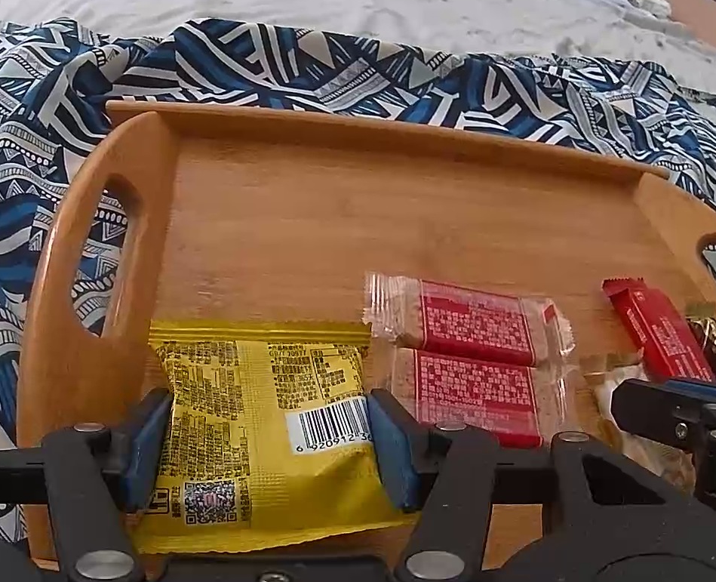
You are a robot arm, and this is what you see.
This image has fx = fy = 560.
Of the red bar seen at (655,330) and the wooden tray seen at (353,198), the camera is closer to the red bar.
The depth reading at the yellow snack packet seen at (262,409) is sixteen centimetres.
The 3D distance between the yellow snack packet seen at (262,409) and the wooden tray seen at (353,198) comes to fourteen centimetres.
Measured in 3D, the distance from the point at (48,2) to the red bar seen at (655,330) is sixty-one centimetres.
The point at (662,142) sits forty-six centimetres from the camera.
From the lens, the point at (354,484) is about fourteen centimetres away.
